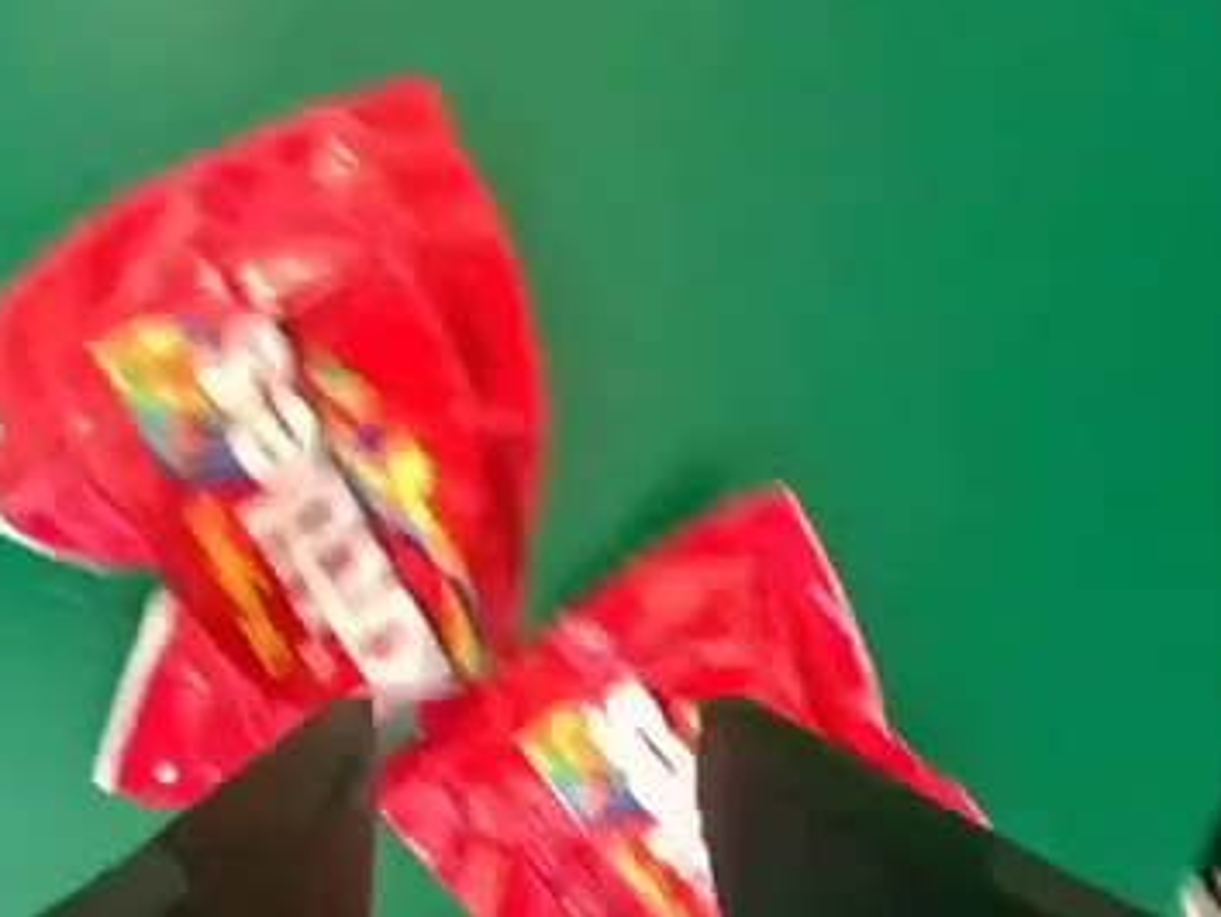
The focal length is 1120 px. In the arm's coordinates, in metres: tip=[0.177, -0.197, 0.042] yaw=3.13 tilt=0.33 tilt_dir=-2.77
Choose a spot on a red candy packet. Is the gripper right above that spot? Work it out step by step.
Red candy packet: at (229, 398)
Where the gripper would land: (465, 667)
Gap right in the image: about -0.027 m
Gap up in the image: about 0.034 m
Image right, in the arm's axes = (cos(yaw), sin(yaw)) = (cos(3.13), sin(3.13)) = (-1.000, 0.012)
Image up, in the arm's axes = (-sin(yaw), cos(yaw)) = (-0.012, -1.000)
Move = gap right * image right + gap up * image up = -0.027 * (-1.000, 0.012) + 0.034 * (-0.012, -1.000) = (0.027, -0.034) m
New position = tip + move = (0.177, -0.197) + (0.027, -0.034) = (0.204, -0.231) m
Length of the move = sqrt(0.027^2 + (-0.034)^2) = 0.043 m
Lined up (within 0.02 m)? 0.043 >= 0.02, so no
